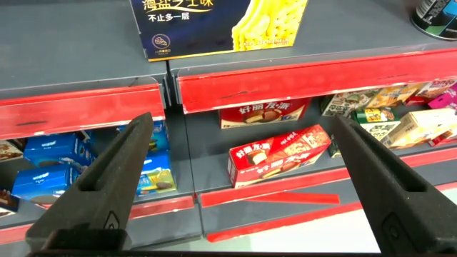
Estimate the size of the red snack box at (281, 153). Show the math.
True span ≈ 24.8 cm
Opposite edges: (228, 169), (330, 140)
Apparent span = sqrt((330 - 228)^2 + (169 - 140)^2) = 106 px
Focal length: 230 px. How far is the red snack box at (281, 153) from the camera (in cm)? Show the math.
Distance from the camera = focal length * true span / apparent span = 230 * 24.8 / 106 = 53.8 cm
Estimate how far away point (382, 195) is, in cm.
8.1
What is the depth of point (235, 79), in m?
0.244
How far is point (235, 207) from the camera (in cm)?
88.5
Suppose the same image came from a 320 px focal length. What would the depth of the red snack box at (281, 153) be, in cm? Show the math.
Distance from the camera = focal length * true span / apparent span = 320 * 24.8 / 106 = 74.9 cm
